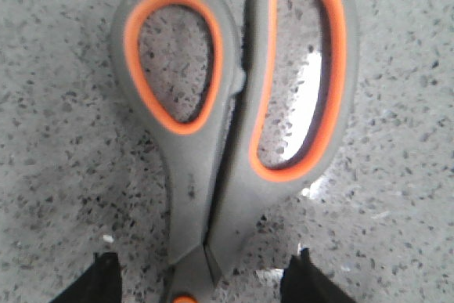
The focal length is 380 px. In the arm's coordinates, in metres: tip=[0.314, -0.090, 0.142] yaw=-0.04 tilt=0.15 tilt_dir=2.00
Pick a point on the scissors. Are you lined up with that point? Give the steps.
Scissors: at (221, 187)
Spot straight below the gripper: (205, 256)
Error right in the image ≈ 0.004 m
Error up in the image ≈ 0.024 m
Image right, in the arm's axes = (cos(yaw), sin(yaw)) = (cos(-0.04), sin(-0.04)) = (0.999, -0.040)
Image up, in the arm's axes = (-sin(yaw), cos(yaw)) = (0.040, 0.999)
Move = error right × image right + error up × image up = 0.004 × (0.999, -0.040) + 0.024 × (0.040, 0.999) = (0.005, 0.024) m
Target = tip + move = (0.314, -0.090) + (0.005, 0.024) = (0.319, -0.066) m
Length of the move = √(0.005² + 0.024²) = 0.025 m
Lined up (within 0.02 m)? 0.025 ≥ 0.02, so no
